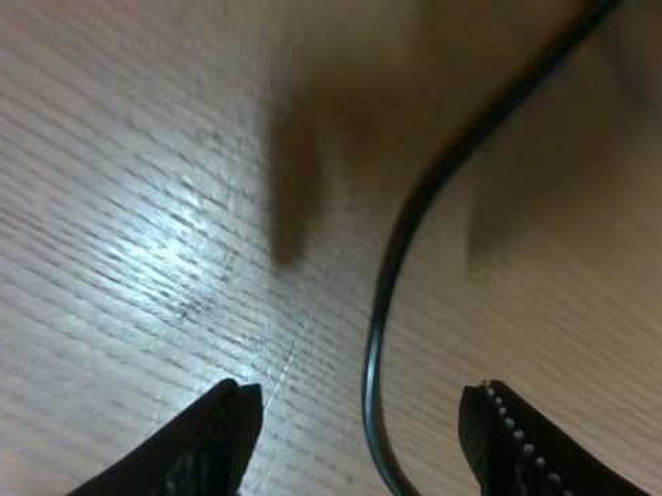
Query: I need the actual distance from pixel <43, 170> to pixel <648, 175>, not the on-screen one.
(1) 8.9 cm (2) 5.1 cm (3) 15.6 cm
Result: (3) 15.6 cm
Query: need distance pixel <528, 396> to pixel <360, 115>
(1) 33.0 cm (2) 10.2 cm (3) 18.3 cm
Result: (2) 10.2 cm
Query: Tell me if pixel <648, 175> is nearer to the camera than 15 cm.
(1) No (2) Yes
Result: (2) Yes
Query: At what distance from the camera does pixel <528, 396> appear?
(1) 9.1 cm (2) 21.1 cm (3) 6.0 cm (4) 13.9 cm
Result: (4) 13.9 cm
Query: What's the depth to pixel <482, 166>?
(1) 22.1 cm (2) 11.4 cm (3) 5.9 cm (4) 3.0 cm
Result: (2) 11.4 cm
